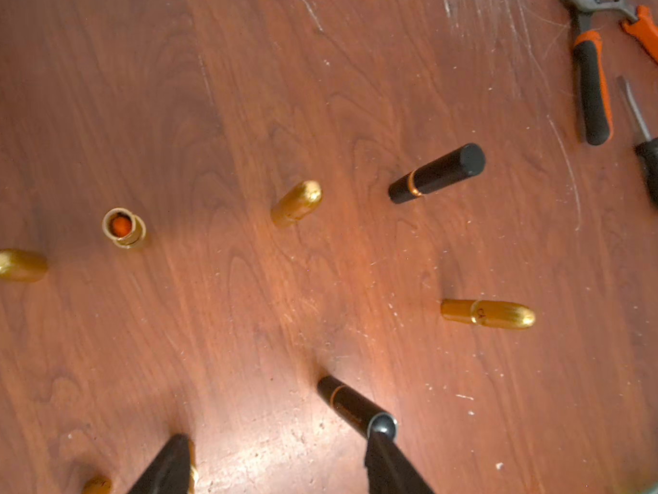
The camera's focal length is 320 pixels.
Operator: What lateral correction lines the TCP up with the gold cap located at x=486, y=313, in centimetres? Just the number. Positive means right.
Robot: 15.7
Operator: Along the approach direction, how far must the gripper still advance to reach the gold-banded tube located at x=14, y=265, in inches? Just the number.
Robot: 4.0
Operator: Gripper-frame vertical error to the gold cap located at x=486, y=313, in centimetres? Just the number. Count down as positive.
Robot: 5.9
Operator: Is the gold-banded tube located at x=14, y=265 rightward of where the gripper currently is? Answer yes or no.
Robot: no
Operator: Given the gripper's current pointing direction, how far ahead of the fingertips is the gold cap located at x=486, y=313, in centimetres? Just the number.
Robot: 14.3
